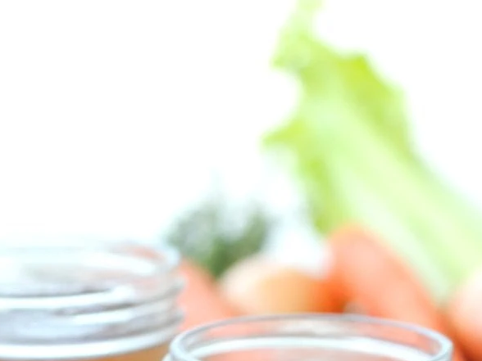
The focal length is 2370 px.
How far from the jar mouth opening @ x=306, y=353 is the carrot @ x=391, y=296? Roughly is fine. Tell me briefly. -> approx 227mm
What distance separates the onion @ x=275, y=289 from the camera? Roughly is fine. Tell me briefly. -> It's about 985mm away.
